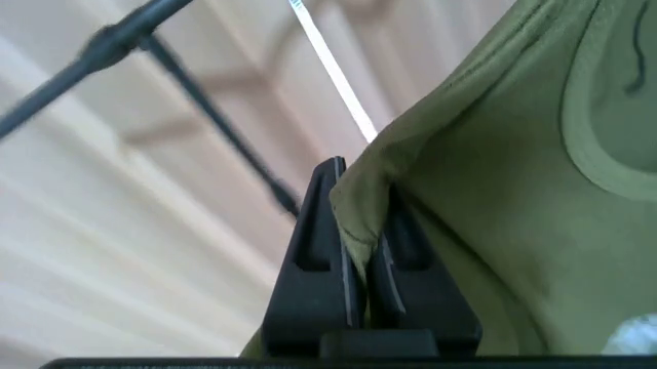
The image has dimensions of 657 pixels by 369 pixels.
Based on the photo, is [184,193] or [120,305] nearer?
[184,193]

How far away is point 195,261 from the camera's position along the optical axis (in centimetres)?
87.9

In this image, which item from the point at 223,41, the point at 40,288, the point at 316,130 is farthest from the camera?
the point at 40,288

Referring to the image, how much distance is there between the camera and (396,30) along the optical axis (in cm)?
58.3

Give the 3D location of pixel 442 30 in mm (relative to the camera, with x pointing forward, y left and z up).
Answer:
(577, -208, 267)

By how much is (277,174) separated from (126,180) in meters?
0.318

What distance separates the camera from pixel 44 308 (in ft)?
2.981

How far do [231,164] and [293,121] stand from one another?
0.529 feet

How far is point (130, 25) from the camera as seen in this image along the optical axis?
1.357 ft

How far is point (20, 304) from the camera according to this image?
88.9 centimetres

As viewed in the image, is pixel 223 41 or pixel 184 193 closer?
pixel 223 41

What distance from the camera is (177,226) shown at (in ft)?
2.622

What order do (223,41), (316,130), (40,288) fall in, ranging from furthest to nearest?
(40,288), (316,130), (223,41)

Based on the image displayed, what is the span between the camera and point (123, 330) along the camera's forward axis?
1.023 m

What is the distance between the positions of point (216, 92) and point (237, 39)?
9.5cm

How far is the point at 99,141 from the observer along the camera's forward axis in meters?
0.628

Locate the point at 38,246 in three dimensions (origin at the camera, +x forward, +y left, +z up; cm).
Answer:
(77.1, 66.4, -14.9)

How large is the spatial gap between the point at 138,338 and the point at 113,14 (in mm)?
982

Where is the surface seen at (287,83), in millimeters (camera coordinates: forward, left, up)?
(603, 64, 180)

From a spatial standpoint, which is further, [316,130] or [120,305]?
[120,305]

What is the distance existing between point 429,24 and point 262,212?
52.9 cm

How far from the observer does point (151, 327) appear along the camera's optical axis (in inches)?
40.54

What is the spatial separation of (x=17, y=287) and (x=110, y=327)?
10.53 inches
